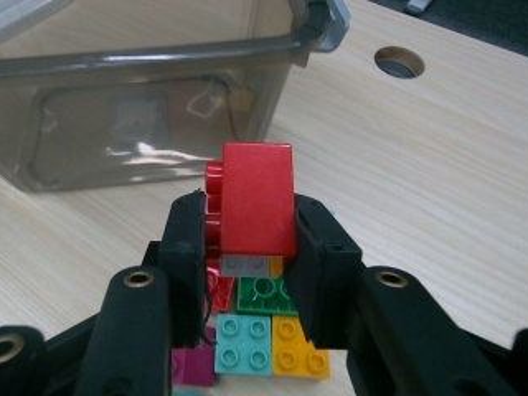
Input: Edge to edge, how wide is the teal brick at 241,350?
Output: roughly 3.0 cm
